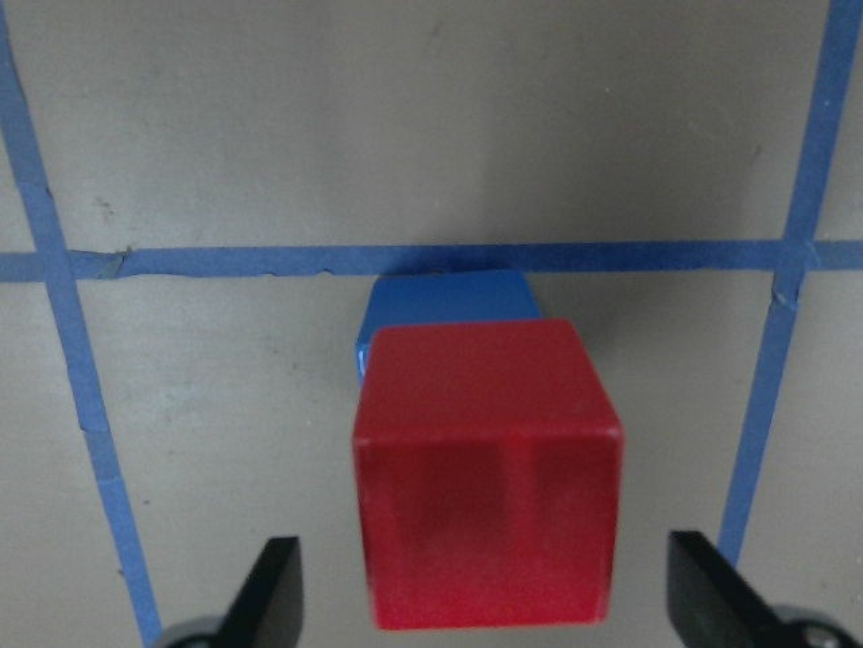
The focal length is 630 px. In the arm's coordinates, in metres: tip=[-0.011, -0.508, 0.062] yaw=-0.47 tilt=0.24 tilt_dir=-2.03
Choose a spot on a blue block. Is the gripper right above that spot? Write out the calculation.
Blue block: pixel (490, 296)
Spot straight below the gripper: (468, 422)
Error right in the picture ~ 0.005 m
Error up in the picture ~ 0.055 m
Picture right, in the arm's axes = (cos(yaw), sin(yaw)) = (cos(-0.47), sin(-0.47)) = (0.892, -0.453)
Picture up, in the arm's axes = (-sin(yaw), cos(yaw)) = (0.453, 0.892)
Move = error right * picture right + error up * picture up = 0.005 * (0.892, -0.453) + 0.055 * (0.453, 0.892) = (0.029, 0.047) m
New position = tip + move = (-0.011, -0.508) + (0.029, 0.047) = (0.018, -0.461) m
Length of the move = sqrt(0.029**2 + 0.047**2) = 0.055 m
Lined up (within 0.02 m)? 0.055 >= 0.02, so no
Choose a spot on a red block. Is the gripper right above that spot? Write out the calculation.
Red block: pixel (490, 435)
Spot straight below the gripper: (468, 422)
Error right in the picture ~ 0.000 m
Error up in the picture ~ 0.051 m, ignoring height (the point only appears below the landing spot because of the viewpoint)
Picture right, in the arm's axes = (cos(yaw), sin(yaw)) = (cos(-0.47), sin(-0.47)) = (0.892, -0.453)
Picture up, in the arm's axes = (-sin(yaw), cos(yaw)) = (0.453, 0.892)
Move = error right * picture right + error up * picture up = 0.000 * (0.892, -0.453) + 0.051 * (0.453, 0.892) = (0.023, 0.045) m
New position = tip + move = (-0.011, -0.508) + (0.023, 0.045) = (0.012, -0.463) m
Length of the move = sqrt(0.023**2 + 0.045**2) = 0.051 m
Lined up (within 0.02 m)? 0.051 >= 0.02, so no
